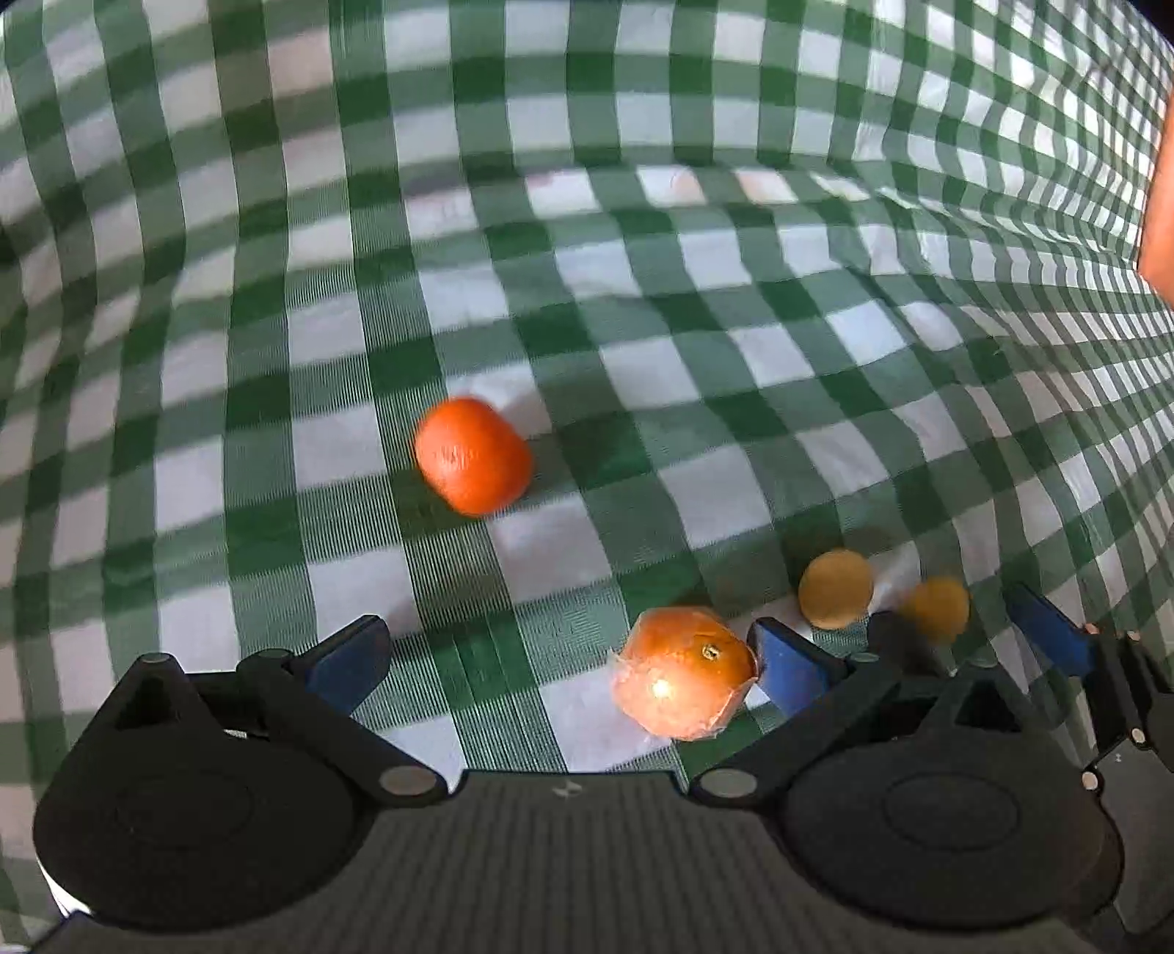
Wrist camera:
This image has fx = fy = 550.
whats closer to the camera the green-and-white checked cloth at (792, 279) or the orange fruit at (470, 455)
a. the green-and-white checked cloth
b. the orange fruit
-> b. the orange fruit
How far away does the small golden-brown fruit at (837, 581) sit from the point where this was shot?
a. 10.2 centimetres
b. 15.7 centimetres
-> b. 15.7 centimetres
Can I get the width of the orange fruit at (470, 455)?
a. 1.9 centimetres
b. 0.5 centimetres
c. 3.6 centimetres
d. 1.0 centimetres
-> c. 3.6 centimetres
